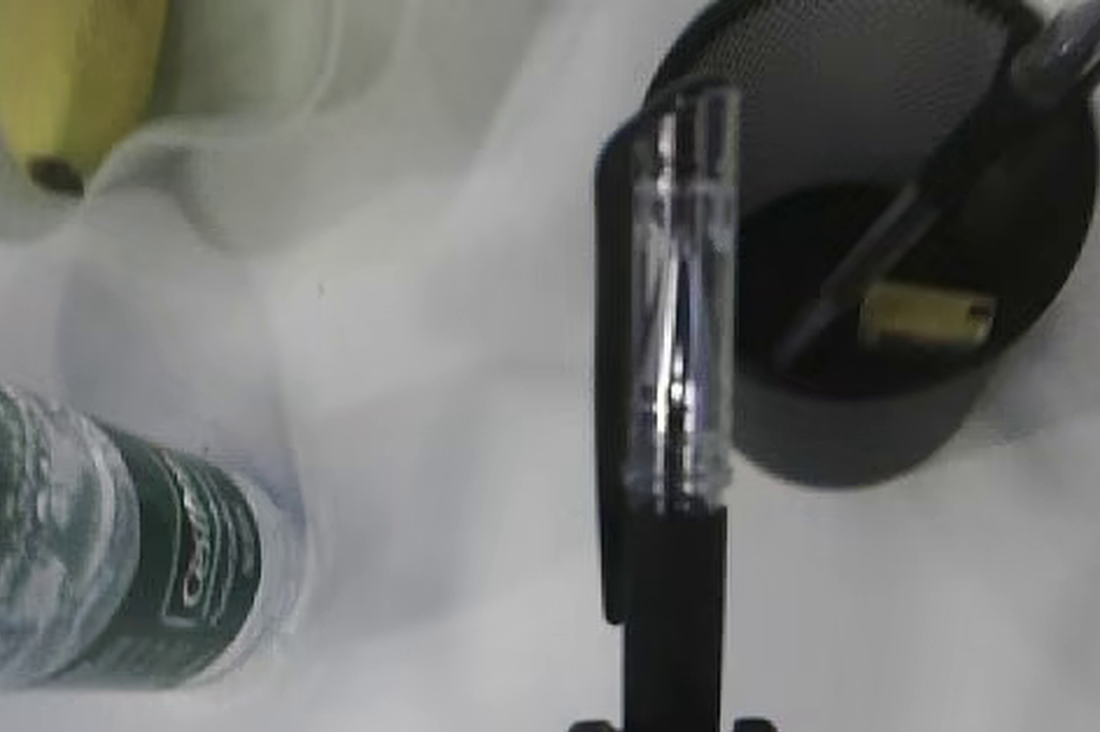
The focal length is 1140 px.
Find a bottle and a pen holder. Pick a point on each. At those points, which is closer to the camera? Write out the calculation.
Bottle: at (94, 558), depth ~ 22.5 cm
Pen holder: at (854, 87), depth ~ 25.0 cm
Depths: 22.5 < 25.0
Answer: bottle
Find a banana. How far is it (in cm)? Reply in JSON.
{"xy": [73, 64], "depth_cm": 28.8}
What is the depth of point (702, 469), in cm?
10.7
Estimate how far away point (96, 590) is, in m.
0.228
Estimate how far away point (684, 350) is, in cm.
10.3
